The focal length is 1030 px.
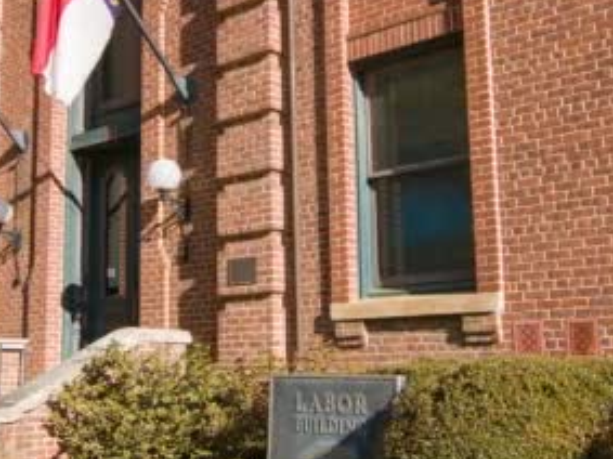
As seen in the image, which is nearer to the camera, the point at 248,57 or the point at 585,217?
the point at 585,217

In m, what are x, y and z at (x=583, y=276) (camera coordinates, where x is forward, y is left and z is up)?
(7.99, -2.10, -0.35)

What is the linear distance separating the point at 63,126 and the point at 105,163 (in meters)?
0.76

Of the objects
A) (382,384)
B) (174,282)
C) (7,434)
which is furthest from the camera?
(174,282)

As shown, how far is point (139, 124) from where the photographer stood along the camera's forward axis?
40.2 ft

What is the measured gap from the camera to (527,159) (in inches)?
331

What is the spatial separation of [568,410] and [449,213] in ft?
9.72

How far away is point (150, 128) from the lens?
11.6 m

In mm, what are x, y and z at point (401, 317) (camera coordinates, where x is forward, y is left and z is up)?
(8972, -816, -754)

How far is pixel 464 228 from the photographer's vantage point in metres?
9.03

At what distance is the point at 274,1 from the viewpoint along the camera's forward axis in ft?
34.2

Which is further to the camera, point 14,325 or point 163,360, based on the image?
point 14,325

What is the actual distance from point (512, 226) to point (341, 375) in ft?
6.11

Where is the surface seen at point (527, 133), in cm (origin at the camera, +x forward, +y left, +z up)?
(843, -178, 78)

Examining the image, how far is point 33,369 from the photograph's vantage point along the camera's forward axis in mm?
12545

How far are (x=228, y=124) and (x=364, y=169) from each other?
172 centimetres

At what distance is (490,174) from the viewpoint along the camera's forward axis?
8.58m

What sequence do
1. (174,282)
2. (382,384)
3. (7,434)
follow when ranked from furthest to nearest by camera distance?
(174,282) > (7,434) > (382,384)

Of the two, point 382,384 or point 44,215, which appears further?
point 44,215

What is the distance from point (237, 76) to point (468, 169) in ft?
9.40

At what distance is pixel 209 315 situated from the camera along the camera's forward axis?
1079cm

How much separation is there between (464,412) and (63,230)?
750cm

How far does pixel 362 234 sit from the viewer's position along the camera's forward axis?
9600 mm
